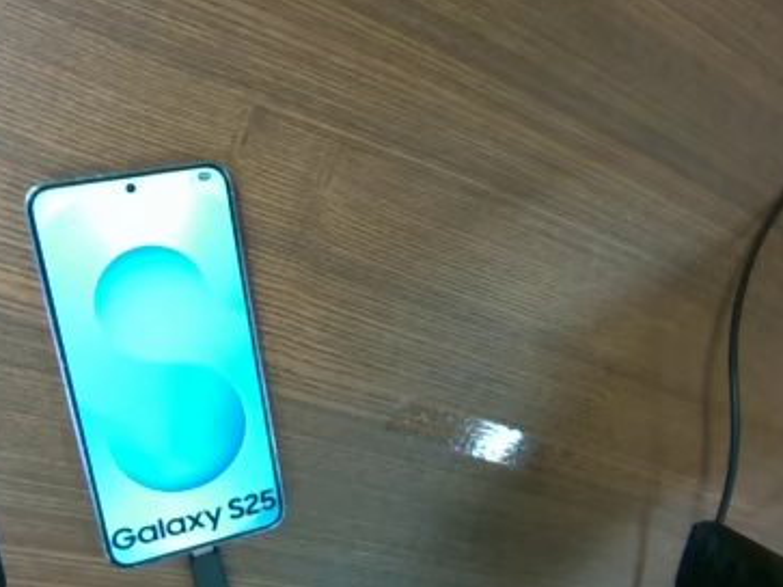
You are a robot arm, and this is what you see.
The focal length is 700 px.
Does dragging the phone rightward take it away from the middle of the image?
A) no B) yes
A
Suppose the image is mirrored so that its left and right trade places. Is the phone then on the right or left side?
A) left B) right
B
